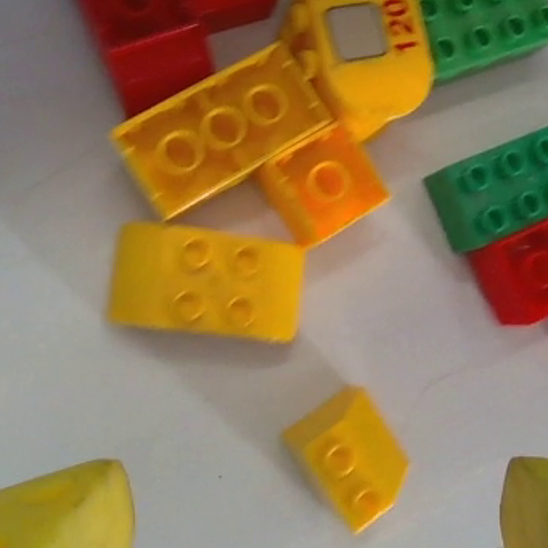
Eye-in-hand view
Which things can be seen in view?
Yellow, red and green toy blocks, and two gripper tips
Tell me the gap between the fingertips and the small yellow lego seen at <346, 458>. I need it in millimetres. Format: JSON
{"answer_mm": 99}
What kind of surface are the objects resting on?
They are resting on a smooth, whitish surface.
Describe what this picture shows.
Yellow, red and green toy building blocks are scattered on a pale surface, with yellowish gripper tips visible at the bottom corners.
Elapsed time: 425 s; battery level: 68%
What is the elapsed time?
The elapsed time is 425 s.
